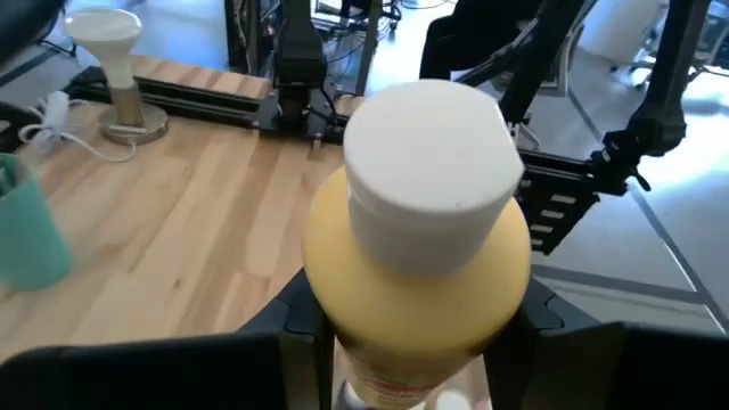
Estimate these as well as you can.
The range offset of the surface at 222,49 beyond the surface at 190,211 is 212.4 cm.
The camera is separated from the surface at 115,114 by 59.5 cm.
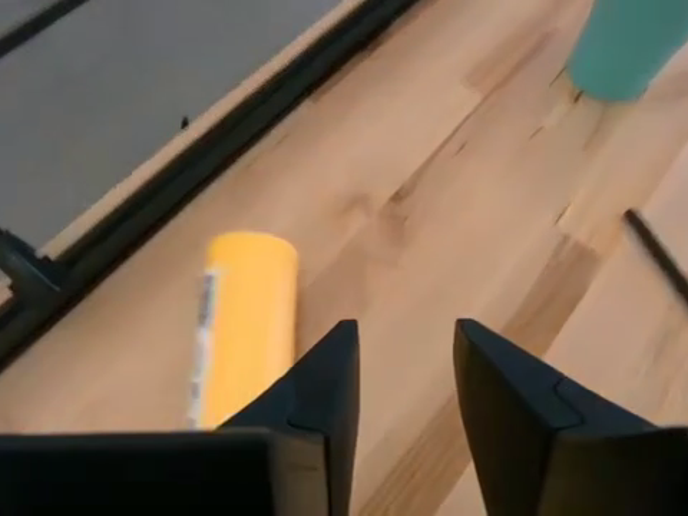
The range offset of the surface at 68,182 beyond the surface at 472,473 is 110.1 cm.
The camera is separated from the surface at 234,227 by 29.8 cm.
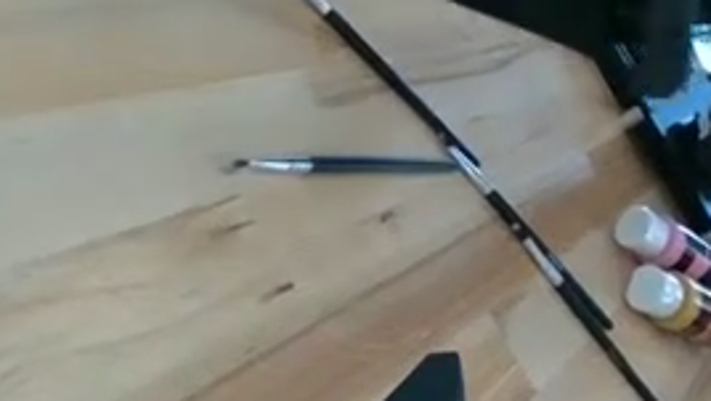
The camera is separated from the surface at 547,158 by 50.3 cm.
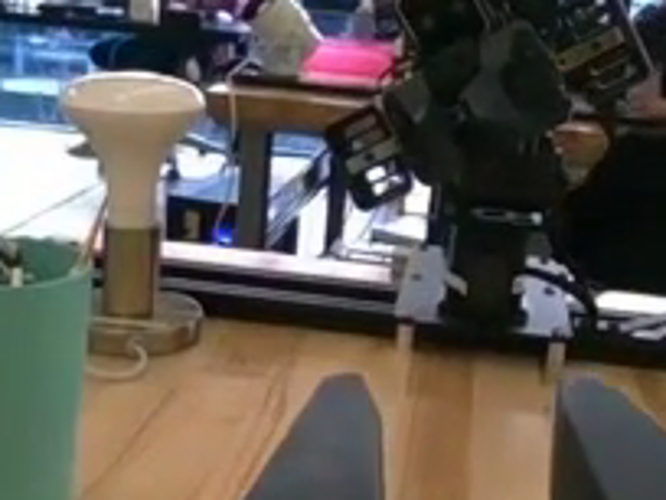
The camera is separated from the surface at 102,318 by 72.4 cm.
